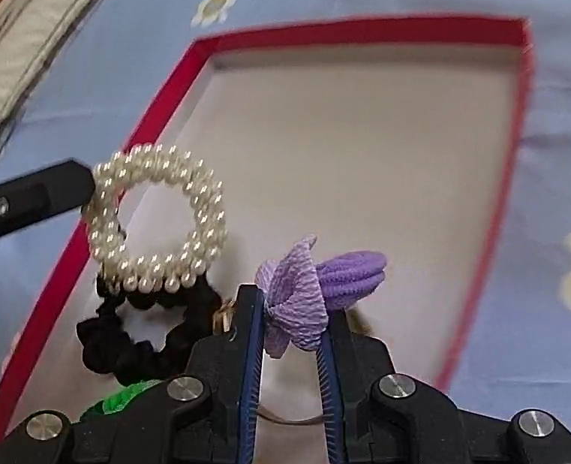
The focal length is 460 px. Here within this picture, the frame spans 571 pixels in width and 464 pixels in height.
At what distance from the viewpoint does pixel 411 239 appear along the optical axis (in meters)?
0.176

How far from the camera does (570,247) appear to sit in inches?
5.57

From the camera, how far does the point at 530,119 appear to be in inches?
6.67

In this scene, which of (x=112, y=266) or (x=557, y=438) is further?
(x=112, y=266)

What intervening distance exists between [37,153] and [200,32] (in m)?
0.203

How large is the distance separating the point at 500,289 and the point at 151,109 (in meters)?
0.220

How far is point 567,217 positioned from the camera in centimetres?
14.6

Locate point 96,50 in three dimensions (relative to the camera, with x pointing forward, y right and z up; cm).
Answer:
(43.0, -20.0, 18.6)

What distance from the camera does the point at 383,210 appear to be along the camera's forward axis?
0.188 metres

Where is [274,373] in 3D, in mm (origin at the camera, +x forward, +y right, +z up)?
(179, -4, -57)

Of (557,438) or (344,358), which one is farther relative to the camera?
(344,358)

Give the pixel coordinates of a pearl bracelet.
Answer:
(157,220)

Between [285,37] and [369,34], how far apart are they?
0.055 m

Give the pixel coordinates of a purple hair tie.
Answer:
(318,287)

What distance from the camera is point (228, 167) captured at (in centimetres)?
24.7

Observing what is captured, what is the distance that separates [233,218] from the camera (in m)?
0.228

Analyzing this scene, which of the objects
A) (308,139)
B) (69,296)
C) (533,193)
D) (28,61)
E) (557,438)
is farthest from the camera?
(28,61)

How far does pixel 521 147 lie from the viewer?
6.56 inches

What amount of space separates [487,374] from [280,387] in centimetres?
7.9
